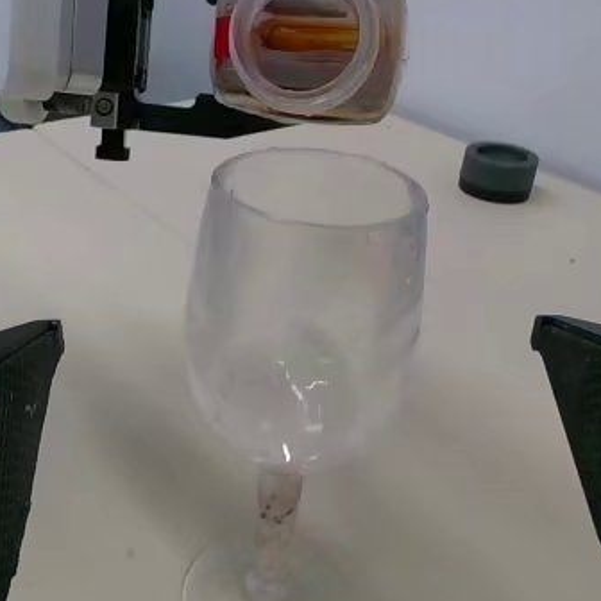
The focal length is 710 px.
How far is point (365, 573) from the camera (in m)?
0.283
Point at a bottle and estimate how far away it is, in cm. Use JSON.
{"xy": [306, 29], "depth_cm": 19.2}
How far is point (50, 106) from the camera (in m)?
0.246
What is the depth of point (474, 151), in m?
0.608
